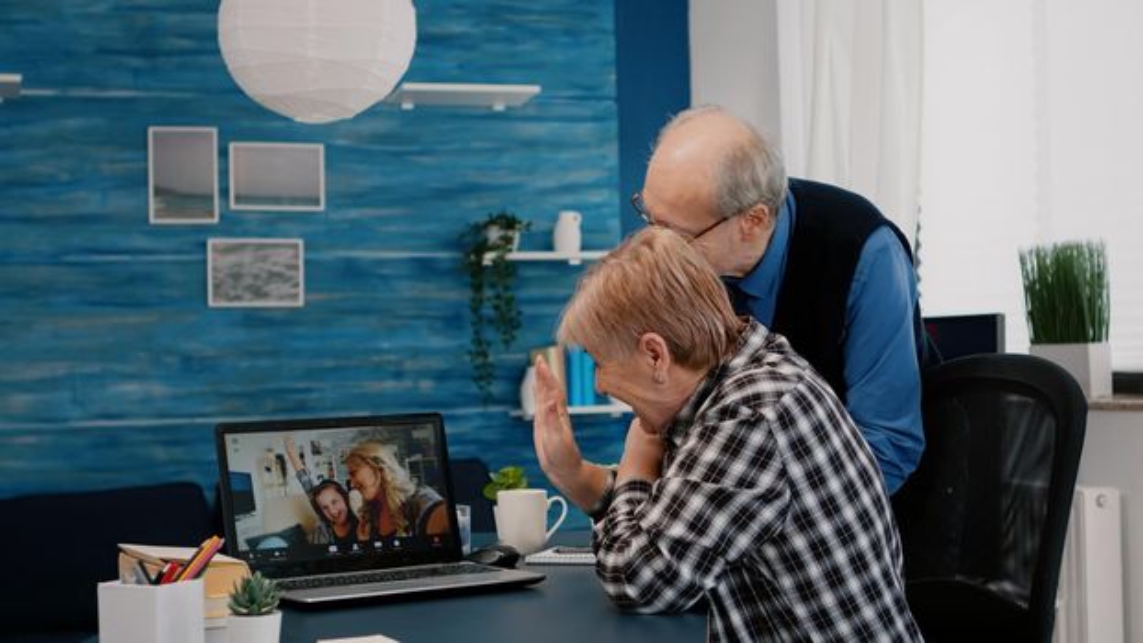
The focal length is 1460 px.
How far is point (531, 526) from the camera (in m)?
2.727
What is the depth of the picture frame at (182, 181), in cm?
518.8
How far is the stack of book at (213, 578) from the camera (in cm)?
180.5
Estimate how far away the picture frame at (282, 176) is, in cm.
526.2
